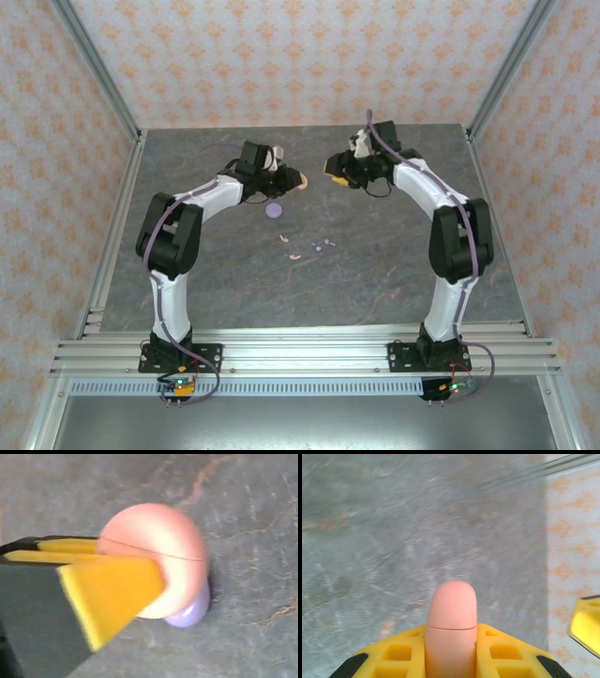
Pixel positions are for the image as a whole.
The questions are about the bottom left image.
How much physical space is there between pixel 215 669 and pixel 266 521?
11.3 cm

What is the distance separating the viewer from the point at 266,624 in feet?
0.837

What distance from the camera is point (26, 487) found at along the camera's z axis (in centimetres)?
55.5

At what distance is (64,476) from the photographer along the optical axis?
462 millimetres

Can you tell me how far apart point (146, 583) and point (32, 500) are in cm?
41.7

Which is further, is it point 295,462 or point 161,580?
point 295,462

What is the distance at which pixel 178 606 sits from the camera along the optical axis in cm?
17.5

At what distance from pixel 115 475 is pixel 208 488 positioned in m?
0.122

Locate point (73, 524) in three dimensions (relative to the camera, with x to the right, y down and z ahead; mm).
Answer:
(-81, -45, 454)

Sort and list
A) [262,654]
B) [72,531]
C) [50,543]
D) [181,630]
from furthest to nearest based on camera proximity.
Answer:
[72,531], [181,630], [262,654], [50,543]

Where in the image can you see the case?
(167,546)

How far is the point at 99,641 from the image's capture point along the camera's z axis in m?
0.157

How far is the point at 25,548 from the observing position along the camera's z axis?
0.205 metres

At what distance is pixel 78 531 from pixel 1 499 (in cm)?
25.5

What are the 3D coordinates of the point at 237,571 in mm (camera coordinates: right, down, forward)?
(58, 3, 270)

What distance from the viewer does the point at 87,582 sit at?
0.155 meters

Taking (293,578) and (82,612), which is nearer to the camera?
(82,612)

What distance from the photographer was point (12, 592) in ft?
0.532
